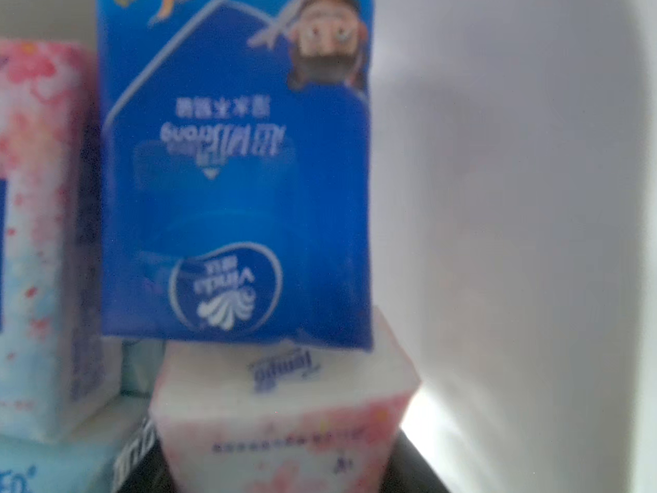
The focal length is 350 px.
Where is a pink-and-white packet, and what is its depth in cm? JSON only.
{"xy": [286, 424], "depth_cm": 6.2}
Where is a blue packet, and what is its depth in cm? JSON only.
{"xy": [237, 139], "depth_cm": 5.6}
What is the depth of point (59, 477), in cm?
7.1
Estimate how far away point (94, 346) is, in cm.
8.0
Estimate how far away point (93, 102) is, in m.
0.07
